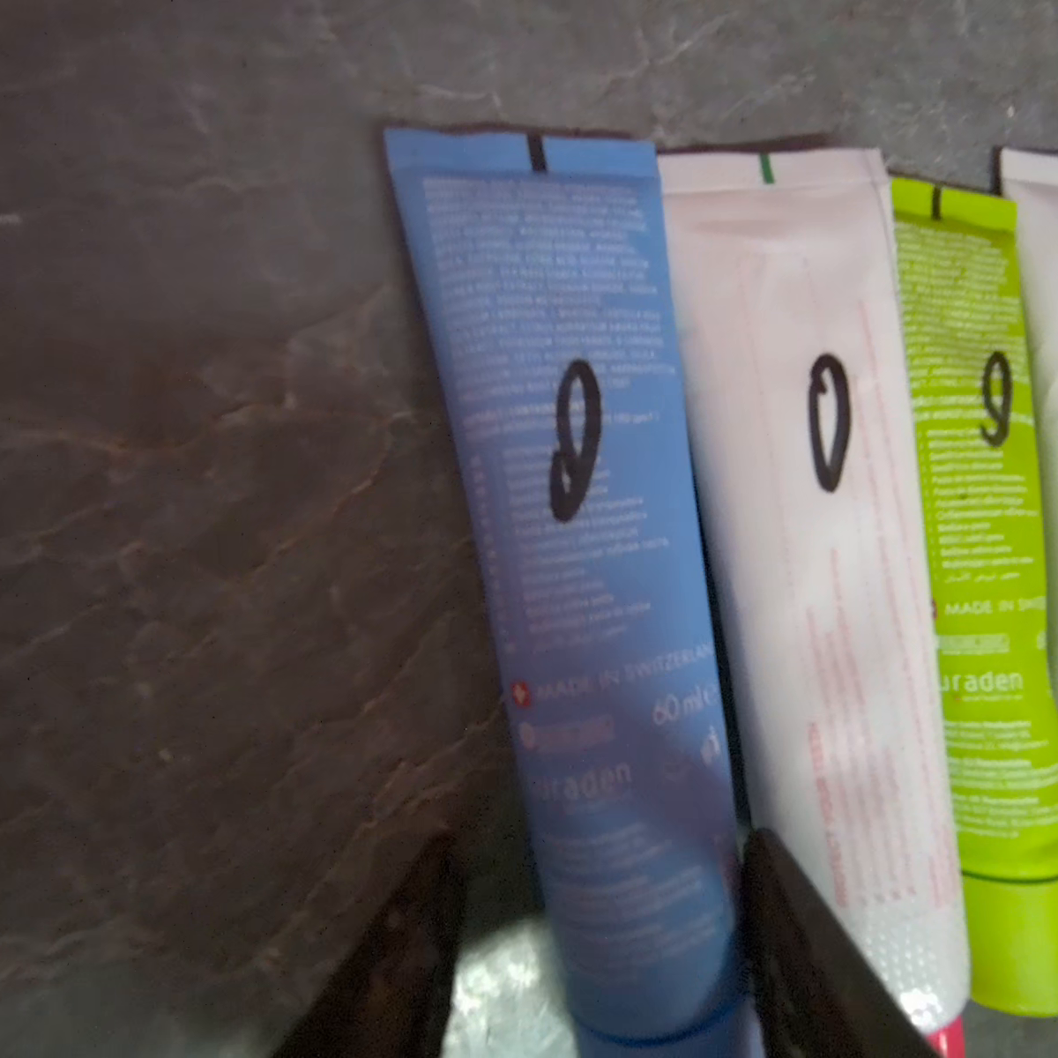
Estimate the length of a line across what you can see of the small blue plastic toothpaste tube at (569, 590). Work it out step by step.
True size ≈ 3.4 cm
Edges: (488, 602), (703, 573)
Size in pixels = sqrt((703 - 488)^2 + (602 - 573)^2) = 217 px
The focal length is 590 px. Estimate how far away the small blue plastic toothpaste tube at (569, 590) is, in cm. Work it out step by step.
Distance = focal length * true size / size in pixels = 590 * 3.4 / 217 = 9.2 cm
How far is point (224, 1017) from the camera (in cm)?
8.8
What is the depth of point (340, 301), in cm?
9.3
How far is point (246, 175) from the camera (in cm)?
8.9
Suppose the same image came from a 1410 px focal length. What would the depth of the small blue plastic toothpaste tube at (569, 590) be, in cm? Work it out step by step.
Distance = focal length * true size / size in pixels = 1410 * 3.4 / 217 = 22.1 cm
